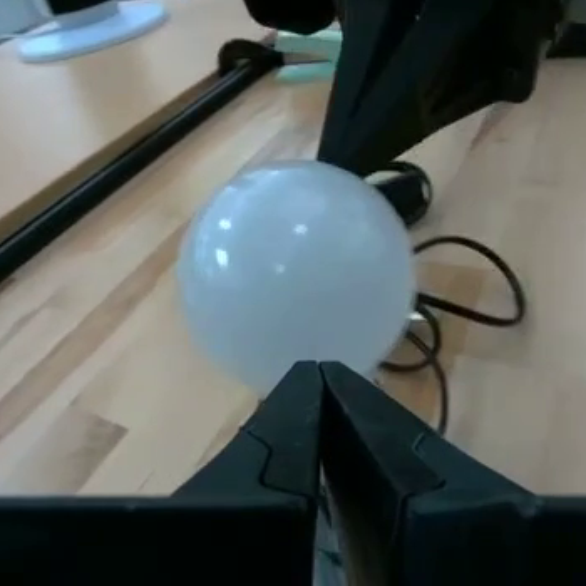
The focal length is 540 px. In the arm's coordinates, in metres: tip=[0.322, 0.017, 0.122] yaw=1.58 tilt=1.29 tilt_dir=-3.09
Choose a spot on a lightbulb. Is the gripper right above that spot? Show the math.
Lightbulb: pixel (295, 257)
Going straight down, the gripper lands: below the picture
Gap right in the picture ≈ -0.002 m
Gap up in the picture ≈ 0.014 m
Picture right, in the arm's axes = (cos(yaw), sin(yaw)) = (cos(1.58), sin(1.58)) = (-0.009, 1.000)
Picture up, in the arm's axes = (-sin(yaw), cos(yaw)) = (-1.000, -0.009)
Move = gap right × picture right + gap up × picture up = -0.002 × (-0.009, 1.000) + 0.014 × (-1.000, -0.009) = (-0.014, -0.002) m
Goal = tip + move = (0.322, 0.017) + (-0.014, -0.002) = (0.308, 0.015) m
Length of the move = √((-0.014)² + (-0.002)²) = 0.014 m
Lined up (within 0.02 m)? 0.014 < 0.02, so yes
